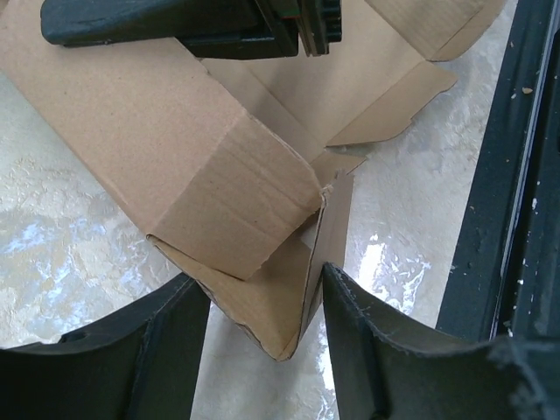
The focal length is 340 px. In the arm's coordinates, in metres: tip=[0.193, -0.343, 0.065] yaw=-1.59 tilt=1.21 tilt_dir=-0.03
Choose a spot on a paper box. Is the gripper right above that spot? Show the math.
Paper box: at (219, 166)
Going straight down, the gripper lands at: (266, 269)
Gap right in the picture ≈ -0.014 m
Gap up in the picture ≈ 0.024 m
Picture right, in the arm's axes = (cos(yaw), sin(yaw)) = (cos(-1.59), sin(-1.59)) = (-0.019, -1.000)
Picture up, in the arm's axes = (-sin(yaw), cos(yaw)) = (1.000, -0.019)
Move = gap right × picture right + gap up × picture up = -0.014 × (-0.019, -1.000) + 0.024 × (1.000, -0.019) = (0.024, 0.014) m
Target = tip + move = (0.193, -0.343) + (0.024, 0.014) = (0.217, -0.329) m
Length of the move = √(0.024² + 0.014²) = 0.028 m
Lined up (within 0.02 m)? 0.028 ≥ 0.02, so no
